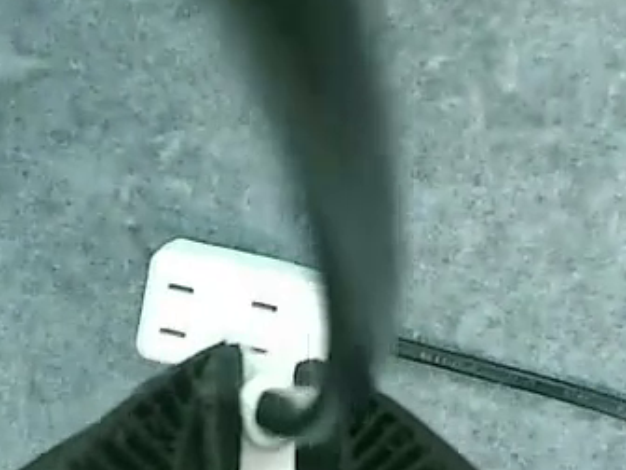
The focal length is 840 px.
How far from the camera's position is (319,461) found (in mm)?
115

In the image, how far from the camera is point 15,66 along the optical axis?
0.229 m

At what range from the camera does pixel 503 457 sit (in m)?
0.227

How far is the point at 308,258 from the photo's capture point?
22.6 cm

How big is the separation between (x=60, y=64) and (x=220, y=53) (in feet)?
0.145

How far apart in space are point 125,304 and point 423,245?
8.4 cm

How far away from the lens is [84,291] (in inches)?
9.33

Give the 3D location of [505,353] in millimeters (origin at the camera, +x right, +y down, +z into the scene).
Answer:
(51, 31, 222)

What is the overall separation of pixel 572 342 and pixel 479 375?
2.6 cm

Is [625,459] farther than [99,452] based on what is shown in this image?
Yes

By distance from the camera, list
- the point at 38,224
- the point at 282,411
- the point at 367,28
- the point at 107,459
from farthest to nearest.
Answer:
1. the point at 38,224
2. the point at 367,28
3. the point at 282,411
4. the point at 107,459

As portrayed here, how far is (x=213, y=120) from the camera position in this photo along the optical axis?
224 millimetres

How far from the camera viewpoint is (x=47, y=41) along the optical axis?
227 mm

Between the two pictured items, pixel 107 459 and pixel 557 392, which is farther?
pixel 557 392

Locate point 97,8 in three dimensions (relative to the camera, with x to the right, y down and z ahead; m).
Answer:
(-0.057, -0.060, 0.223)

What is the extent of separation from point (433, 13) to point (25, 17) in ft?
0.357

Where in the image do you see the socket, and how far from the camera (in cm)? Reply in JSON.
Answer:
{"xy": [231, 304], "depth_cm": 22.8}

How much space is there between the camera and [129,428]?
0.104 m
